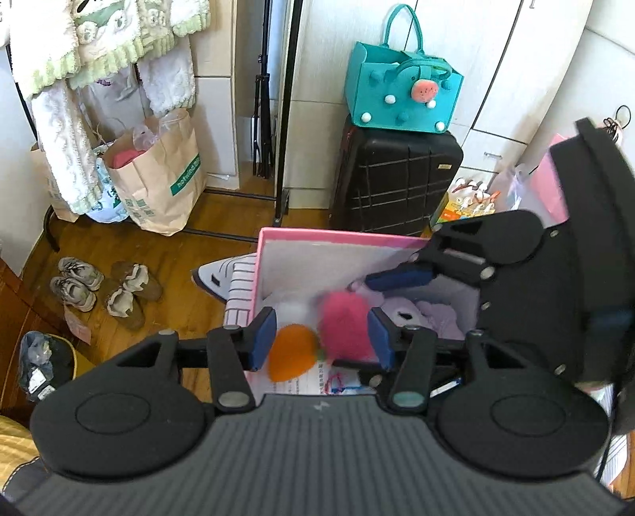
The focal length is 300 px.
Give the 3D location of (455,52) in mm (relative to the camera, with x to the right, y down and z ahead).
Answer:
(422, -604, 711)

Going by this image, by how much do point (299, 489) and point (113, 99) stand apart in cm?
123.8

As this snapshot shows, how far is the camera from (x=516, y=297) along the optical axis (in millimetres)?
121

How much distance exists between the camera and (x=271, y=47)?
88.2 cm

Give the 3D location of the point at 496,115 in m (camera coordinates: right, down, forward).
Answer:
(0.665, -0.488, 0.896)

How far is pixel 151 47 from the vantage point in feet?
1.61

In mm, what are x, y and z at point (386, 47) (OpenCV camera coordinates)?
(188, -561, 688)

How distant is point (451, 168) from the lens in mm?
823

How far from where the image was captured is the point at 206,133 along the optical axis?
1.03 metres

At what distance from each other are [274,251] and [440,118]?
738mm

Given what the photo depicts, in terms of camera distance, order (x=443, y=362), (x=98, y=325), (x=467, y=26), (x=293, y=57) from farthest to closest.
(x=98, y=325), (x=467, y=26), (x=293, y=57), (x=443, y=362)

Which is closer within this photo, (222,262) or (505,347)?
(505,347)

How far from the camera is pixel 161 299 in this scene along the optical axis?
924mm

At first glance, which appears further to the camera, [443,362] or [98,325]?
[98,325]

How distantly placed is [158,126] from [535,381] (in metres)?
0.97

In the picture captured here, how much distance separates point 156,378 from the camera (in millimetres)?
61

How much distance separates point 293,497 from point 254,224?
3.887 feet

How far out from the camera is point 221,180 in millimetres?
1223

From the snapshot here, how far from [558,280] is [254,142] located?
4.188 feet

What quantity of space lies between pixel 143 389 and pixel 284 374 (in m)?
0.19

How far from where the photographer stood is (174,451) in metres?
0.04

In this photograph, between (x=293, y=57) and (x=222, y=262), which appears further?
(x=293, y=57)

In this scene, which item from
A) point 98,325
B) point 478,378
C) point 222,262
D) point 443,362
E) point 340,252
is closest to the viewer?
point 478,378
